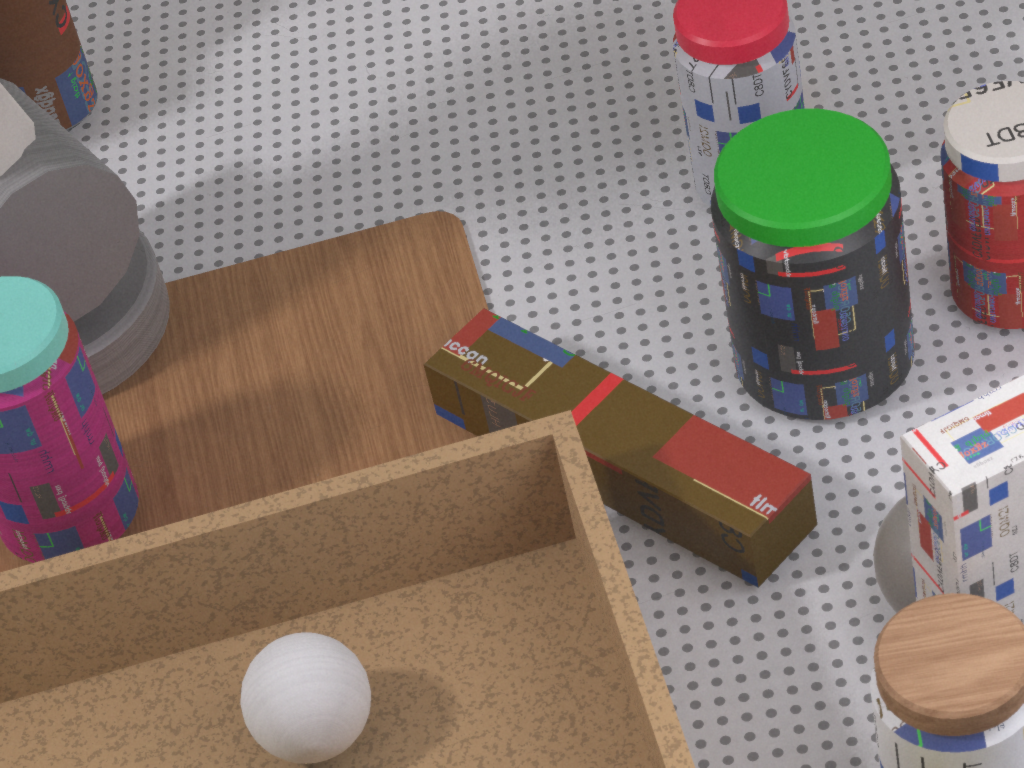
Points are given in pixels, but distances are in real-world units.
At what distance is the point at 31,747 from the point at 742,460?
34.5 cm

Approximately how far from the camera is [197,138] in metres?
1.61

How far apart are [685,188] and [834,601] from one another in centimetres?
28.7

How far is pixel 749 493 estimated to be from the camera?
4.318 ft

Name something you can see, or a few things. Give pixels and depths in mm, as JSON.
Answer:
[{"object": "ball", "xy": [305, 698], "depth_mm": 1256}]

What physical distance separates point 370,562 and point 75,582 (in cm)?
13.4

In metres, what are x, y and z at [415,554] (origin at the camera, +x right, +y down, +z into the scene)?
(-0.044, 0.078, 1.342)

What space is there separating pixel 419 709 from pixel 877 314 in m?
0.28

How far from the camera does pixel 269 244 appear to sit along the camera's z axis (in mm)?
1540

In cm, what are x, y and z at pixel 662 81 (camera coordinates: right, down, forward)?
(8.1, -16.2, 157.8)

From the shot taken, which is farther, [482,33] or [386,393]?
[482,33]

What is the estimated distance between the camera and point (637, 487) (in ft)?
4.40

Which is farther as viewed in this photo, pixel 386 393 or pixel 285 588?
pixel 386 393

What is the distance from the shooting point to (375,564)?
134.0cm

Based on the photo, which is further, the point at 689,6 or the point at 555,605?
the point at 689,6

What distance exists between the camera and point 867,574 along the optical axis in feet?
4.35

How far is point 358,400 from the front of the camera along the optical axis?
144.7cm

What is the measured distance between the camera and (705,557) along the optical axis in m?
1.34
